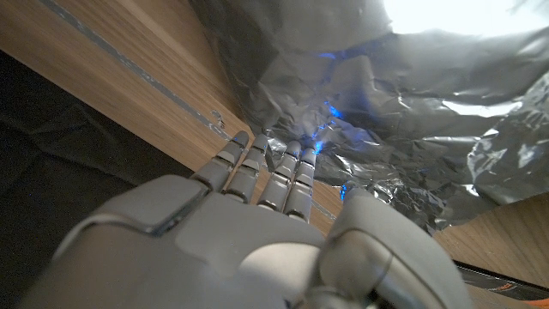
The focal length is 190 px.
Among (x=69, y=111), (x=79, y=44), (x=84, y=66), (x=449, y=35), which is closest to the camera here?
(x=449, y=35)

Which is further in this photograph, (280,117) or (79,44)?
(79,44)

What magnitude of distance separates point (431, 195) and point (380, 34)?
119 mm

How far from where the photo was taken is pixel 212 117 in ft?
0.740

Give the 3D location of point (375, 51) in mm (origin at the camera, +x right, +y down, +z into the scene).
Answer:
(51, -53, 100)

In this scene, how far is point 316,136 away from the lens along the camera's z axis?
0.493 ft

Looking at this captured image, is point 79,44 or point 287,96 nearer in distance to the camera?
point 287,96

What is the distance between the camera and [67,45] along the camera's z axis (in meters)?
0.225

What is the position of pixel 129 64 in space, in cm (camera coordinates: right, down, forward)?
(-16.0, -9.6, 20.6)

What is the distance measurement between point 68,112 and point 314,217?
1.678 ft

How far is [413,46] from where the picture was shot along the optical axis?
9.3cm

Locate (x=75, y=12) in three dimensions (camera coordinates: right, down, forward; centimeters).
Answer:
(-18.2, -12.4, 17.2)

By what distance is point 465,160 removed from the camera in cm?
12.1

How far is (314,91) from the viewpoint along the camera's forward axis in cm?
12.6

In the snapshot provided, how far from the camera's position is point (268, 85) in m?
0.133

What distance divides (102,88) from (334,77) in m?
0.345

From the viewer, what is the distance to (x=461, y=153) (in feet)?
0.391

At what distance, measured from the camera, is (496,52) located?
86 mm

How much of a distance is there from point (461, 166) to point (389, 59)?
3.27 inches

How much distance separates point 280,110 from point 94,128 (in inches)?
17.18

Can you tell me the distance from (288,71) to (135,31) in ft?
0.472

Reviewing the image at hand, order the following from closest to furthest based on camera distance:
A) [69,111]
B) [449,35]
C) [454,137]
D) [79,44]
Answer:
[449,35] < [454,137] < [79,44] < [69,111]
